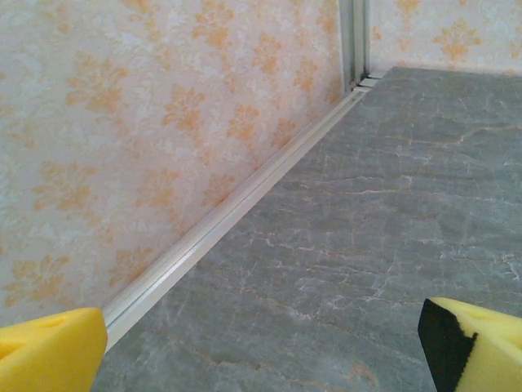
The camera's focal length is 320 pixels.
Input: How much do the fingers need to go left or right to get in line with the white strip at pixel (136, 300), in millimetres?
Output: I'd say 117 millimetres left.
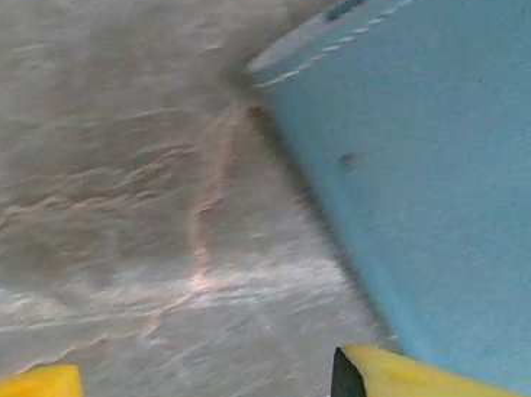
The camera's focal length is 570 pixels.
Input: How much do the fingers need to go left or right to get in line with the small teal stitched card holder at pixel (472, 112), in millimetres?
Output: I'd say 51 millimetres right.
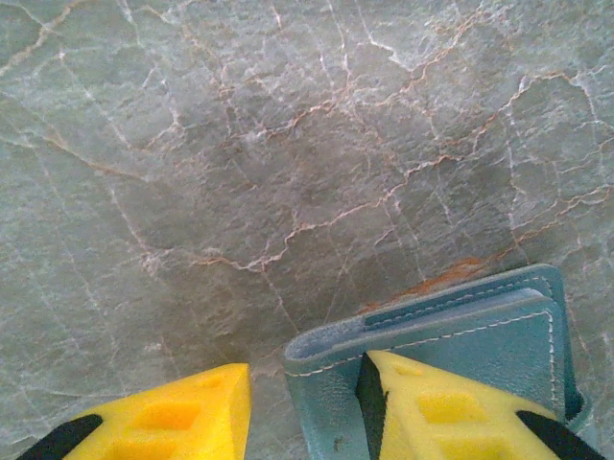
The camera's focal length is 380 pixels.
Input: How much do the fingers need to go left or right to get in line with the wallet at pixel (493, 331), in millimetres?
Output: I'd say 46 millimetres right.
